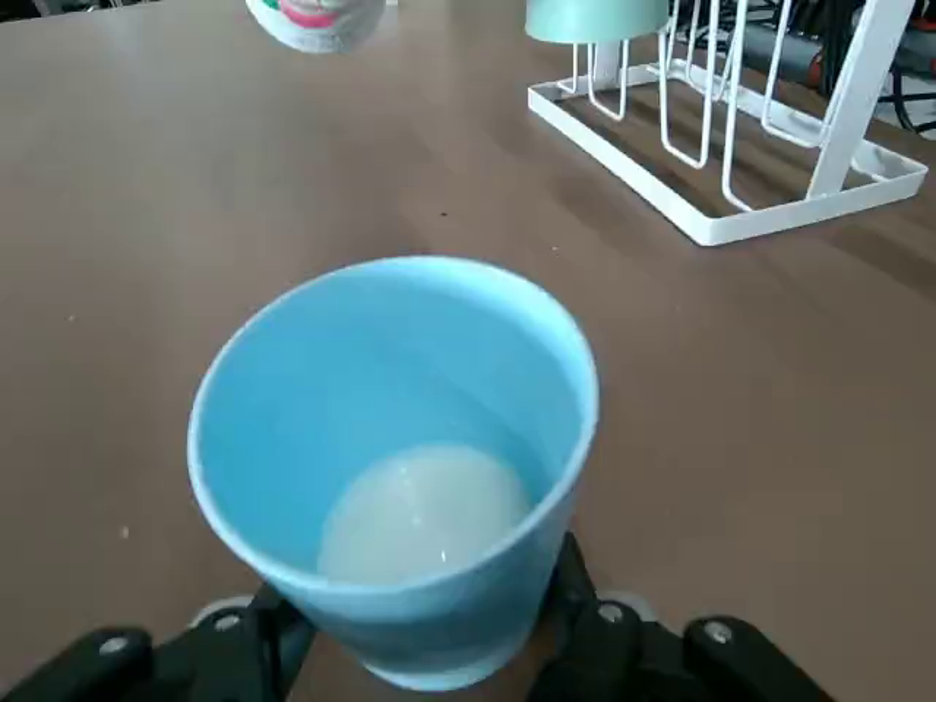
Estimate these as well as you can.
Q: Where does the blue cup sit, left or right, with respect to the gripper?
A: From what I can see, left.
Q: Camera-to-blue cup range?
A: 14.2 centimeters, roughly.
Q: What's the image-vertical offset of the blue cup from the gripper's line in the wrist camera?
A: Just 5.5 centimeters up.
